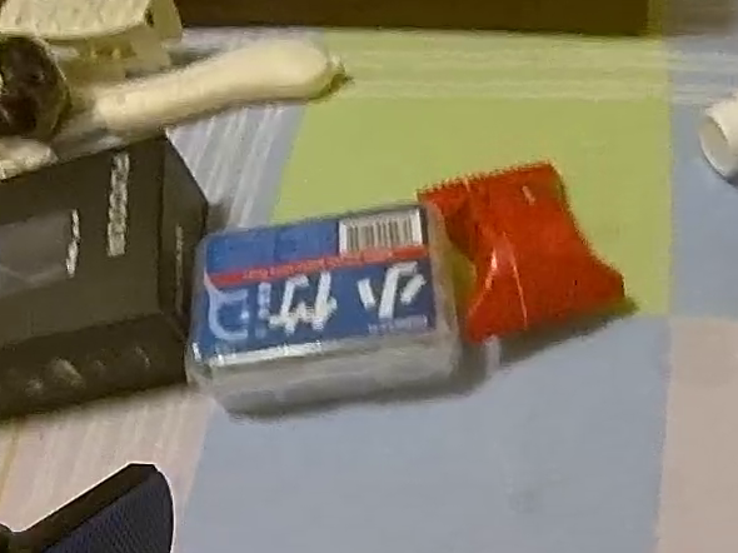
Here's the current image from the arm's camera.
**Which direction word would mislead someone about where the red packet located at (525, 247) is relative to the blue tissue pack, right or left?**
left

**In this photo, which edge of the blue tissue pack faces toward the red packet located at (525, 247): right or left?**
right

